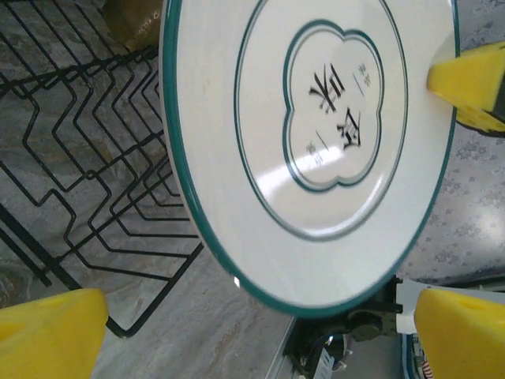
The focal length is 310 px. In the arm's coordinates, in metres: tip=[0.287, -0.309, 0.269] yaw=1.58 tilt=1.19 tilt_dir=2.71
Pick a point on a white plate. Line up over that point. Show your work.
White plate: pixel (309, 136)
Where the gripper would land: (30, 349)
Offset right in the picture ≈ 0.021 m
Offset up in the picture ≈ 0.074 m
Picture right, in the arm's axes = (cos(yaw), sin(yaw)) = (cos(1.58), sin(1.58)) = (-0.009, 1.000)
Picture up, in the arm's axes = (-sin(yaw), cos(yaw)) = (-1.000, -0.009)
Move = offset right * picture right + offset up * picture up = 0.021 * (-0.009, 1.000) + 0.074 * (-1.000, -0.009) = (-0.074, 0.020) m
Target = tip + move = (0.287, -0.309) + (-0.074, 0.020) = (0.213, -0.289) m
Length of the move = sqrt((-0.074)^2 + 0.020^2) = 0.077 m
Already lined up (within 0.02 m)? 0.077 >= 0.02, so no
